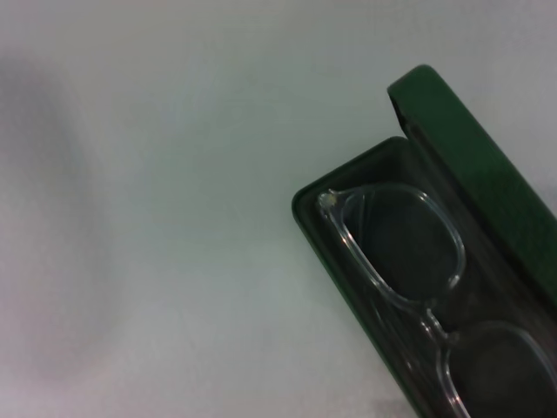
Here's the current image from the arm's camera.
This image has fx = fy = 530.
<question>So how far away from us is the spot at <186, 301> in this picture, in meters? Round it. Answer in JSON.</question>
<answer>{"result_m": 0.25}</answer>
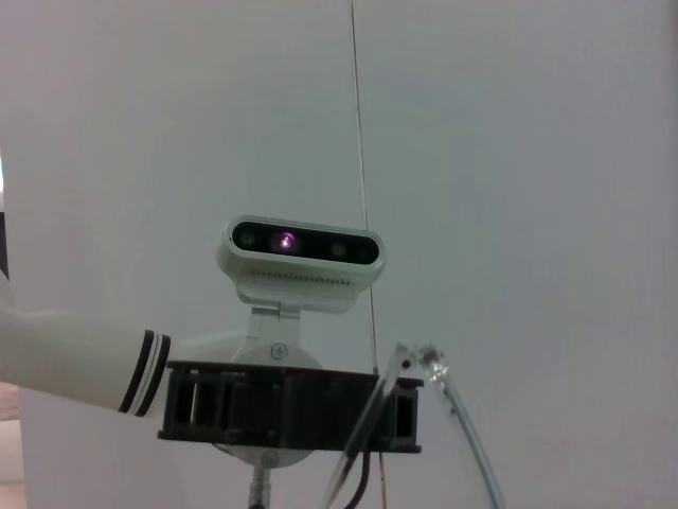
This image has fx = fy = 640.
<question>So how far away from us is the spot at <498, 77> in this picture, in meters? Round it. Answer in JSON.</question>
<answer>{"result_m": 0.72}</answer>
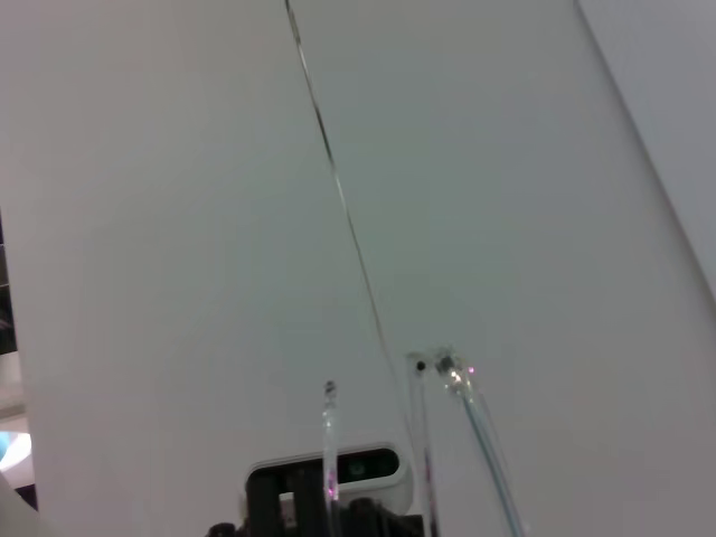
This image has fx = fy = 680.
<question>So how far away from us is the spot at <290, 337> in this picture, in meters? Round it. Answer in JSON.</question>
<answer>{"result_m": 0.76}</answer>
